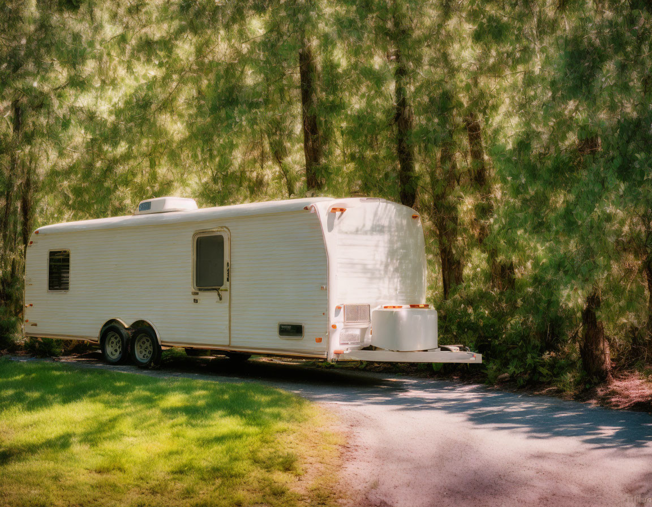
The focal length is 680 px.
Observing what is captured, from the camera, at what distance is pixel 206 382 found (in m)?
9.92

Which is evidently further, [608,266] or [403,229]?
[403,229]

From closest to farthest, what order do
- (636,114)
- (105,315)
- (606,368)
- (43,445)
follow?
(43,445) → (636,114) → (606,368) → (105,315)

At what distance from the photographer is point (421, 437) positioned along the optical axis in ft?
23.9

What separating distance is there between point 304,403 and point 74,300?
7.12 meters

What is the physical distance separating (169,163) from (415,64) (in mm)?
6348

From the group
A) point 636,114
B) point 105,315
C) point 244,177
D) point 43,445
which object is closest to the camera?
point 43,445

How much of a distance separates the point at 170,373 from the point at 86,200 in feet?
19.3

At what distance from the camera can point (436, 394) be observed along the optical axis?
1021 cm

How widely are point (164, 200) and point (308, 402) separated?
5644 millimetres

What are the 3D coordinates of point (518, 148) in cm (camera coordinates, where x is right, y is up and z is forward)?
(267, 146, 941)

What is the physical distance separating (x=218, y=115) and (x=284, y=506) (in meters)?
9.93

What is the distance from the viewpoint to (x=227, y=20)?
13.8 m

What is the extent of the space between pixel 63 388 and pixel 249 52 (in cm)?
802

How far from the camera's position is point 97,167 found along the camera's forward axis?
16078 millimetres

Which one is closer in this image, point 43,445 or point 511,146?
point 43,445

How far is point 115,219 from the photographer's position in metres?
13.5

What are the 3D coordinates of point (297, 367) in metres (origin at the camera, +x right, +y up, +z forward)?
(-0.56, -2.25, 13.40)

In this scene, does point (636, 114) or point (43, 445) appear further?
point (636, 114)

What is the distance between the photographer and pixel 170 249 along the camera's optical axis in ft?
40.2

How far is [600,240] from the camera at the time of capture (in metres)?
8.75

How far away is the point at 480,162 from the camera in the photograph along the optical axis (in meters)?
12.6

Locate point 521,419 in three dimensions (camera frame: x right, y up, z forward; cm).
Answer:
(237, -202, 823)
